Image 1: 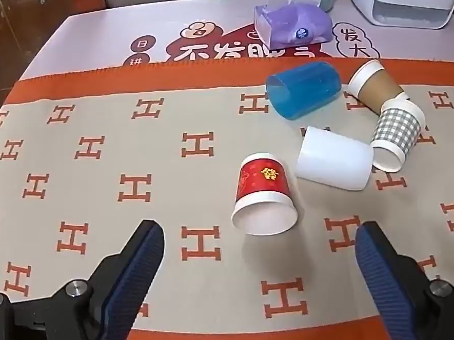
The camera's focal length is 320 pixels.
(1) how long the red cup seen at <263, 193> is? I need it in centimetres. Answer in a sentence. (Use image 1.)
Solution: My estimate is 10.0 cm.
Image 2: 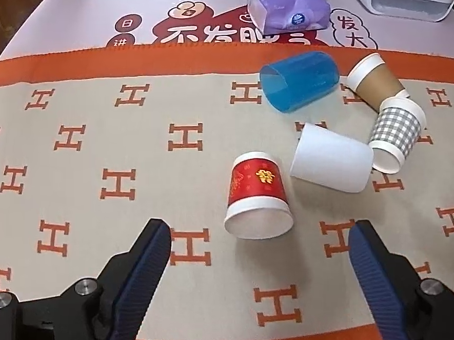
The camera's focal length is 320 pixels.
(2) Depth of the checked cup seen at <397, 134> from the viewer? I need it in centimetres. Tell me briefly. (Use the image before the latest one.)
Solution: 39.9 cm, roughly.
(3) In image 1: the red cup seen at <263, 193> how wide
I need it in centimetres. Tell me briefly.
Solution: Close to 6.3 cm.
